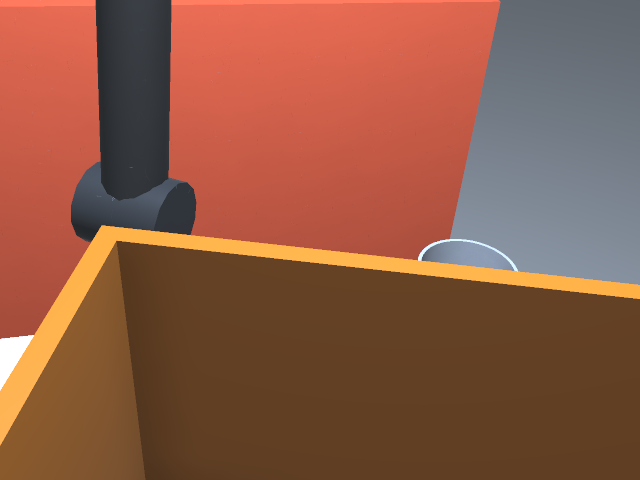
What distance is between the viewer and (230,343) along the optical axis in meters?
0.416

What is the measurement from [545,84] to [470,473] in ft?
9.865

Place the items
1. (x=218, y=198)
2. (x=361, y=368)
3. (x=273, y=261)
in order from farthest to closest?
1. (x=218, y=198)
2. (x=361, y=368)
3. (x=273, y=261)

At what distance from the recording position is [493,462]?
0.455m

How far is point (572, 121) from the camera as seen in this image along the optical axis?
114.07 inches

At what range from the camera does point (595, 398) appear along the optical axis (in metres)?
0.414

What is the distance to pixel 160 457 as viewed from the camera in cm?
48.5

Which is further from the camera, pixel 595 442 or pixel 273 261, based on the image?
pixel 595 442

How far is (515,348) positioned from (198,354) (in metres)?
0.184

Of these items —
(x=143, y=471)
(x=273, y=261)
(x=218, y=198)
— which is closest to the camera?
(x=273, y=261)

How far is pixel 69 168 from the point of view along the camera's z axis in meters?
0.809

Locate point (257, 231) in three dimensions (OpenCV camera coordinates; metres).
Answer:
(-0.081, -0.011, 0.925)

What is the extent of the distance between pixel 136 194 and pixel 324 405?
0.635 feet

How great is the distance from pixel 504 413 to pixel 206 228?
1.808ft

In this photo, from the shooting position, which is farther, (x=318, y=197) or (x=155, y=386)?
(x=318, y=197)

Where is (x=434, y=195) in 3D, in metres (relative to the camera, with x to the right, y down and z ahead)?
(0.155, -0.060, 0.962)

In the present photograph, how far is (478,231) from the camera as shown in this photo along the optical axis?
219.7 centimetres

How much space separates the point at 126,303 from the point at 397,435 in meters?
0.187

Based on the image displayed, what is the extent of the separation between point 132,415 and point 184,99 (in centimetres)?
43.8

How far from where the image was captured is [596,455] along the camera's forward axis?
1.451 ft

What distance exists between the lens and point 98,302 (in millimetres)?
363

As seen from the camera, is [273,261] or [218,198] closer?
[273,261]

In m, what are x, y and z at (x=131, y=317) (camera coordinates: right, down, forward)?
(-0.109, 0.045, 0.412)
